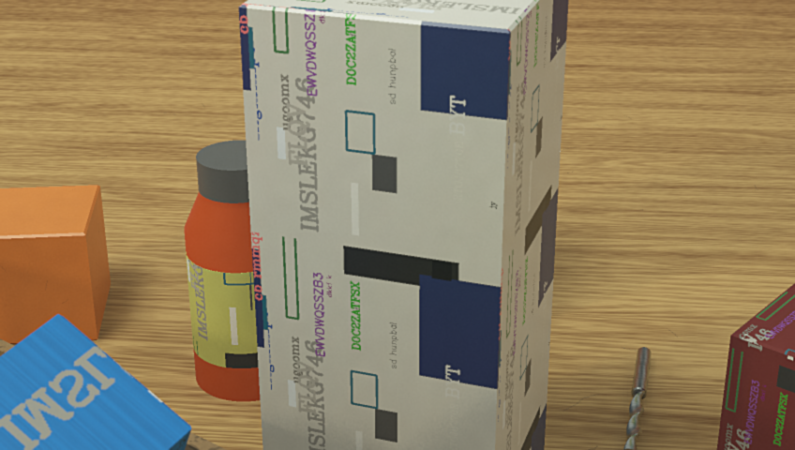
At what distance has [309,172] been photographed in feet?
1.161

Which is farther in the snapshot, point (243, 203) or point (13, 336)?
point (13, 336)

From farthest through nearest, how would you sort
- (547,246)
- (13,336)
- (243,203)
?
(13,336) → (243,203) → (547,246)

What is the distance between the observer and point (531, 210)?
0.374m

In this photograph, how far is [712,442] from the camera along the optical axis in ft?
1.590

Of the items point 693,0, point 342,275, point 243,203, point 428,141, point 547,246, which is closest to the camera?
point 428,141

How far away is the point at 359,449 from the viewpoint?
38.7 cm

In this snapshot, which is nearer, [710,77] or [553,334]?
[553,334]

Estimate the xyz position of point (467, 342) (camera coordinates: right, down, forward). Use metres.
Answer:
(0.019, 0.032, 0.360)

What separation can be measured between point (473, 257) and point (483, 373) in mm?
35

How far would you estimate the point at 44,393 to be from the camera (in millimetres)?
273

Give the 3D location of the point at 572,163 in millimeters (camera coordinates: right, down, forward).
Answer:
(97, -34, 727)

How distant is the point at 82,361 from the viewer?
0.280 metres

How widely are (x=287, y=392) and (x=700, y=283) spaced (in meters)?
0.272

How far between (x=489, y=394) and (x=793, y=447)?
0.357ft

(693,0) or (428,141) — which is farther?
(693,0)

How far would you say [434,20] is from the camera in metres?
0.327

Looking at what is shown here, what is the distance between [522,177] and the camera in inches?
14.04

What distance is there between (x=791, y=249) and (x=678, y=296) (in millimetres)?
79

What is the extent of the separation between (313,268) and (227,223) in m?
0.123

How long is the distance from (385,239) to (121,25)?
0.662 meters

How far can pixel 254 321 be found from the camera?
496 mm

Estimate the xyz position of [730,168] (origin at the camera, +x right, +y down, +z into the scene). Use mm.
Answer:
(182, -31, 720)
